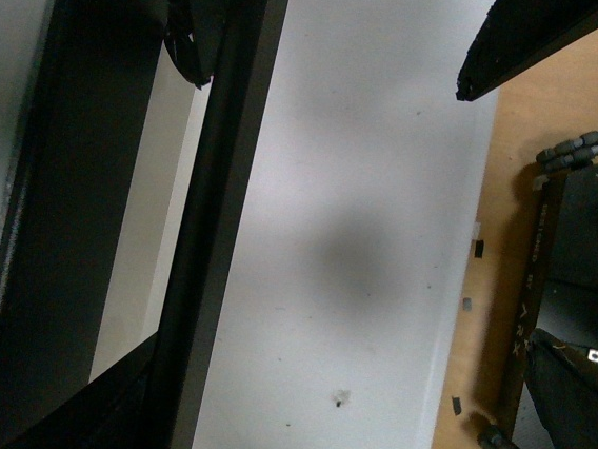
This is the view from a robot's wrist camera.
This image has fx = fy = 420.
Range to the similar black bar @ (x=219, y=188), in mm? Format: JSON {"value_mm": 72}
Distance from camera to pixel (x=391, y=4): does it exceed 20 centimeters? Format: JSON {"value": true}
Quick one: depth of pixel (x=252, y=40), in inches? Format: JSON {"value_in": 2.8}
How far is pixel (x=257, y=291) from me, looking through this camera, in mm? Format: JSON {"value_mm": 242}
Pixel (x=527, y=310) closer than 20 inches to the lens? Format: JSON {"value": false}
